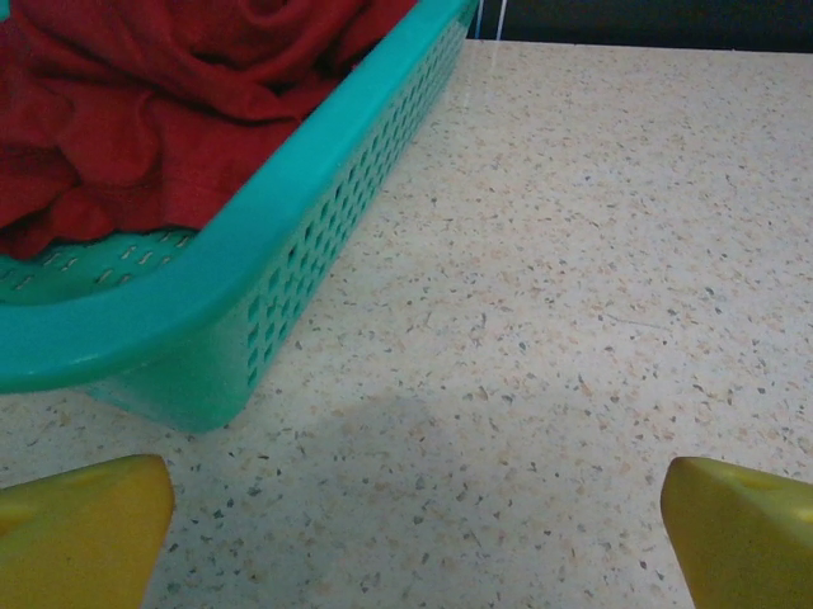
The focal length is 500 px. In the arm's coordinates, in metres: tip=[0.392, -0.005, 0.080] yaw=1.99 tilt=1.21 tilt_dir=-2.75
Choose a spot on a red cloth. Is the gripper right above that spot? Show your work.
Red cloth: at (145, 107)
Going straight down, the gripper lands at: (395, 576)
Gap right in the image ~ -0.109 m
Gap up in the image ~ 0.151 m
Image right, in the arm's axes = (cos(yaw), sin(yaw)) = (cos(1.99), sin(1.99)) = (-0.407, 0.913)
Image up, in the arm's axes = (-sin(yaw), cos(yaw)) = (-0.913, -0.407)
Move = gap right * image right + gap up * image up = -0.109 * (-0.407, 0.913) + 0.151 * (-0.913, -0.407) = (-0.094, -0.161) m
New position = tip + move = (0.392, -0.005) + (-0.094, -0.161) = (0.298, -0.166) m
Distance to move = sqrt((-0.094)**2 + (-0.161)**2) = 0.186 m
Lined up (within 0.02 m)? 0.186 >= 0.02, so no
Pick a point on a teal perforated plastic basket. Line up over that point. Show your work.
Teal perforated plastic basket: at (165, 324)
Going straight down, the gripper lands at: (395, 576)
Gap right in the image ~ -0.044 m
Gap up in the image ~ 0.016 m
Image right, in the arm's axes = (cos(yaw), sin(yaw)) = (cos(1.99), sin(1.99)) = (-0.407, 0.913)
Image up, in the arm's axes = (-sin(yaw), cos(yaw)) = (-0.913, -0.407)
Move = gap right * image right + gap up * image up = -0.044 * (-0.407, 0.913) + 0.016 * (-0.913, -0.407) = (0.003, -0.047) m
New position = tip + move = (0.392, -0.005) + (0.003, -0.047) = (0.395, -0.052) m
Distance to move = sqrt(0.003**2 + (-0.047)**2) = 0.047 m
Already lined up (within 0.02 m)? 0.047 >= 0.02, so no
